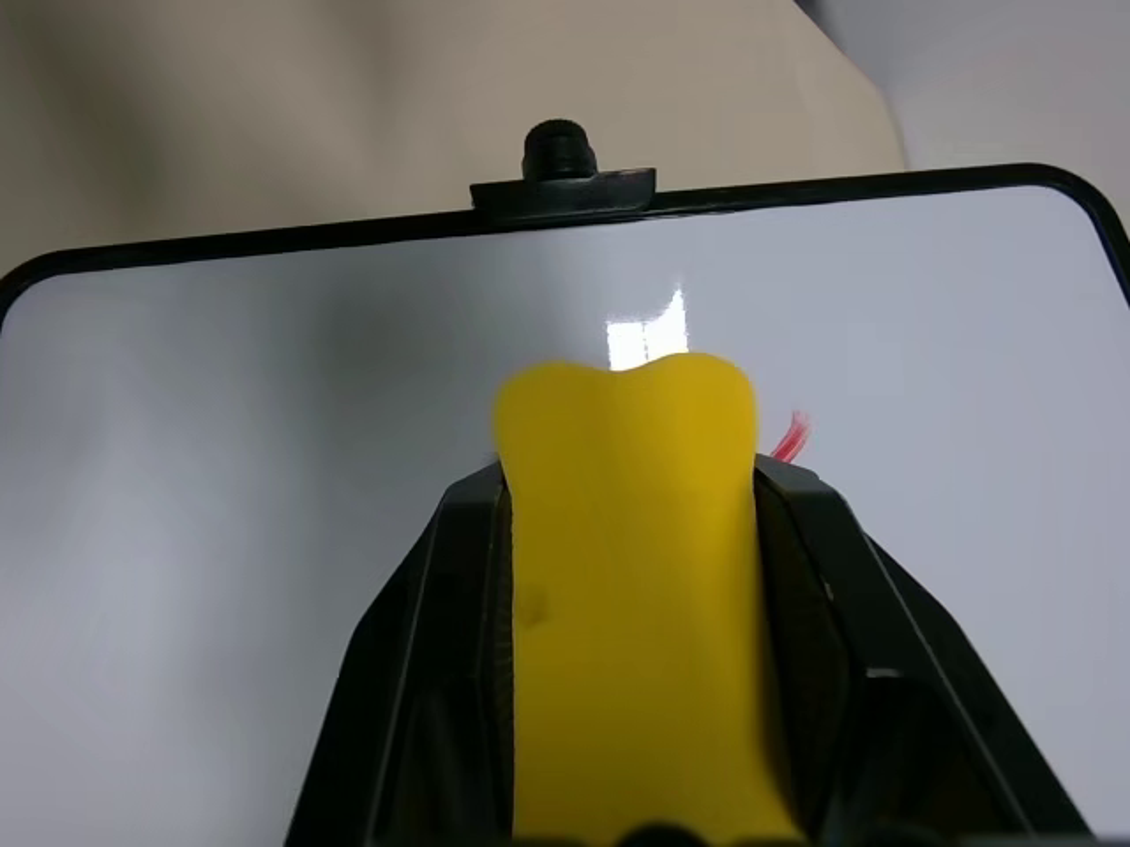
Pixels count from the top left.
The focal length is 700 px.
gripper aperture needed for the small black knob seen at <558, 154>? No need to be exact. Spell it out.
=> One centimetre
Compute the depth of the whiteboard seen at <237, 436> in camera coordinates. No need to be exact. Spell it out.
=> Eleven centimetres
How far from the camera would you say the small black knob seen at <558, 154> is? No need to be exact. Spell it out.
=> Eleven centimetres
